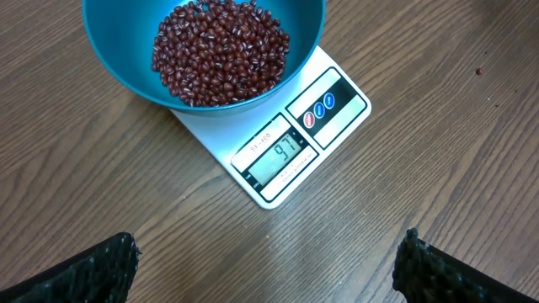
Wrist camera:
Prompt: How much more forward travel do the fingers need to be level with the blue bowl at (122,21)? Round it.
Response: 7 in.

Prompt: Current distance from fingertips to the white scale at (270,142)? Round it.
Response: 7 in.

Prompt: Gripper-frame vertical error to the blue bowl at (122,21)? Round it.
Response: Up: 3 in.

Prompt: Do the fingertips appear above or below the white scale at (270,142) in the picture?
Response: Below.

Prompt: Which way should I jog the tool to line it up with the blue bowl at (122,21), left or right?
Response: Left.

